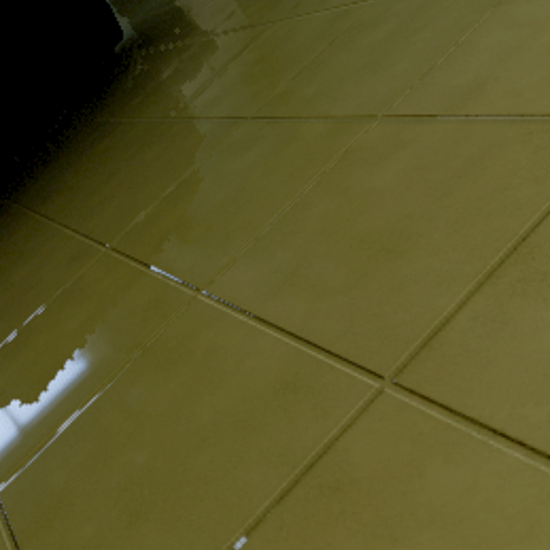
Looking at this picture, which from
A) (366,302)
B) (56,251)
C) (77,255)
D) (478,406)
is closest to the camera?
(478,406)

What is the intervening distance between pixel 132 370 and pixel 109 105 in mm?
1978

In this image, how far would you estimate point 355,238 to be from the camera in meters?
1.10

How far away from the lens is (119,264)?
1531 mm

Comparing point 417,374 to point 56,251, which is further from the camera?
point 56,251

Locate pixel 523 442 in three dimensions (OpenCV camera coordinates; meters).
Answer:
(0.23, 0.16, 0.67)

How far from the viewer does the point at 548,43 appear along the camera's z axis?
1.24 m

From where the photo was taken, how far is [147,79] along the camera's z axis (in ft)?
9.22

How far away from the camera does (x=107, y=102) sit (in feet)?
9.58

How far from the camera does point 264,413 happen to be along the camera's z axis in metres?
0.89

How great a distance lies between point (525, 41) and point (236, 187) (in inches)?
23.7

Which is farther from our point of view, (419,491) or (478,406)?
(478,406)

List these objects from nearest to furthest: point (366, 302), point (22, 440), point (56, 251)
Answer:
point (366, 302) → point (22, 440) → point (56, 251)

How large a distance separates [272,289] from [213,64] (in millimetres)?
1495

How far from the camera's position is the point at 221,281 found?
4.01 ft

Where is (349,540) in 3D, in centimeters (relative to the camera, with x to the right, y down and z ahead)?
(7, 27, 68)

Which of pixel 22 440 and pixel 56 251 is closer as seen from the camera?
pixel 22 440

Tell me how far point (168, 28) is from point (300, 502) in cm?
306

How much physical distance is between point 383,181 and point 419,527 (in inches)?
26.1

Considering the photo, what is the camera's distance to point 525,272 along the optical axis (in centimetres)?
85

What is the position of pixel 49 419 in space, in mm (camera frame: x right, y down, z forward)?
(-410, 264, 1173)

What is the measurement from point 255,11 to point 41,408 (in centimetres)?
189

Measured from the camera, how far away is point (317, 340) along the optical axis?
0.95 metres
